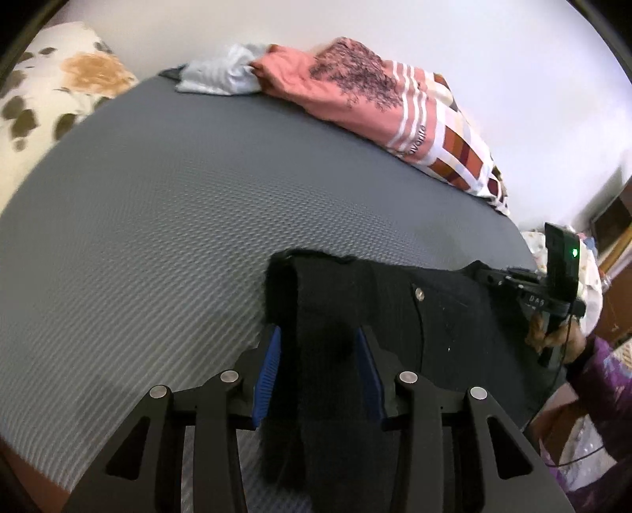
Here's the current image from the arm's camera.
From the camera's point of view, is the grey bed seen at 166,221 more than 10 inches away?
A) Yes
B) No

B) No

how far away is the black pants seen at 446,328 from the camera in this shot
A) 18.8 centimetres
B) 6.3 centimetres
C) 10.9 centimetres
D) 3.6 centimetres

A) 18.8 centimetres

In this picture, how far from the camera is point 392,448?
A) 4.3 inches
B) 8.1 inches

A) 4.3 inches

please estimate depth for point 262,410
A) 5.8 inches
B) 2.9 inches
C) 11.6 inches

B) 2.9 inches

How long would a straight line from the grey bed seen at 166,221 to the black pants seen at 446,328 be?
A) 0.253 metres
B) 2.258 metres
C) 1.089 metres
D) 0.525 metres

A) 0.253 metres

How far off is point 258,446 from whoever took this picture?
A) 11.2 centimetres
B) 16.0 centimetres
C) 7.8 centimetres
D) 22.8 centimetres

A) 11.2 centimetres

